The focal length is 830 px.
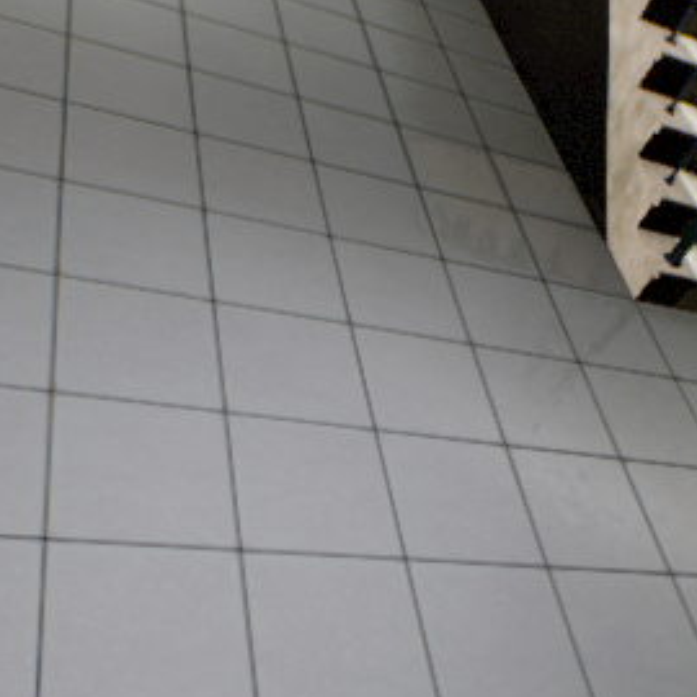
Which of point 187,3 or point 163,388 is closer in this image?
point 163,388

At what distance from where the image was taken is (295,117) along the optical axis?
400 cm

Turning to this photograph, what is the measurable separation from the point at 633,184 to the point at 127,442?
2.84 m

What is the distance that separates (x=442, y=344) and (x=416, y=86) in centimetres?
201

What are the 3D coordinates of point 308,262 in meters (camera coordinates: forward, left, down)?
(3.25, 0.15, -0.29)

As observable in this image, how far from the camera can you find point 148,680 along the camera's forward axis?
5.98 feet

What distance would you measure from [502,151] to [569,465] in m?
2.12

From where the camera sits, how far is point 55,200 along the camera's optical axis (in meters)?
2.98

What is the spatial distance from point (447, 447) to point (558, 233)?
174cm

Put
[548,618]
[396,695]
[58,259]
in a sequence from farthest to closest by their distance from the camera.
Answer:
[58,259] → [548,618] → [396,695]

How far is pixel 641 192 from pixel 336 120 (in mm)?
1442

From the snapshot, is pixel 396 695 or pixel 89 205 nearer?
pixel 396 695

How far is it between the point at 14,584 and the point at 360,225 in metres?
2.13

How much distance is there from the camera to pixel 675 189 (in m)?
4.05

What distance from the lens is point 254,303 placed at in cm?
296

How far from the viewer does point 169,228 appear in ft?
10.1

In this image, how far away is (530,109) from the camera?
504 centimetres

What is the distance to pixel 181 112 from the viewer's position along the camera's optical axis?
368cm

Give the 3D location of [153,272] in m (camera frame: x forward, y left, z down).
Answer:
(2.89, 0.66, -0.23)

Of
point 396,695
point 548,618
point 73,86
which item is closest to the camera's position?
point 396,695

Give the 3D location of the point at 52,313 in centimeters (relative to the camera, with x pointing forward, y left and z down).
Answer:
(259, 90, -8)

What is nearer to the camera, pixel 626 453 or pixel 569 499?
pixel 569 499

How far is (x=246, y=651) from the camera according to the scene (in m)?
1.96
